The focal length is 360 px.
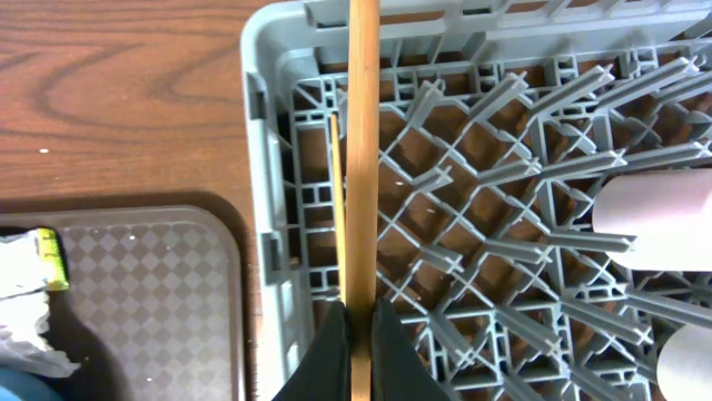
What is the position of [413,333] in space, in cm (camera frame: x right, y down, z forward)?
(4.8, 10.8, 28.8)

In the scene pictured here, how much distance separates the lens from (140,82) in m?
0.31

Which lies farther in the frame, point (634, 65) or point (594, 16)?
point (634, 65)

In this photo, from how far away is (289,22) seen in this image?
222 millimetres

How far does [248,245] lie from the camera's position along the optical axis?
0.30m

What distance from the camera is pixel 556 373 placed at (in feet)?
0.93

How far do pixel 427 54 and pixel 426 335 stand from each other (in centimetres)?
22.5

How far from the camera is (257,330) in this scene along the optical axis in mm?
296

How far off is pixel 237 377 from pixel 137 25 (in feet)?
1.02

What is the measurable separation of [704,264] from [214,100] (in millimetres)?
365

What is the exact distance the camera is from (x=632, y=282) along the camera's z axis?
286 millimetres

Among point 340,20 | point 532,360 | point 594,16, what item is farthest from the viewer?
point 532,360

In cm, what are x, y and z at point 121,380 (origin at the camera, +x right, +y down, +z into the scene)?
(-18.9, 14.8, 29.2)

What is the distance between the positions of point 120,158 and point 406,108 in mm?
246

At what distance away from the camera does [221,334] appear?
29.5 cm

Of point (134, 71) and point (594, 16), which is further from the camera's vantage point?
point (134, 71)

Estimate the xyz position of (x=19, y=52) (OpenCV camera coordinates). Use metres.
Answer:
(-0.289, -0.126, 0.311)

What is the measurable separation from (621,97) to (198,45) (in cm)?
34.6

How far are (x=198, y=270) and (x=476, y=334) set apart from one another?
23.3 cm

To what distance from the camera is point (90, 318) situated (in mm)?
295

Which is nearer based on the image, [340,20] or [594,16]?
[340,20]

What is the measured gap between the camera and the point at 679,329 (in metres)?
0.25

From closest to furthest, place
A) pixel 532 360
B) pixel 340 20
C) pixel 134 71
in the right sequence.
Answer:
pixel 340 20 < pixel 532 360 < pixel 134 71
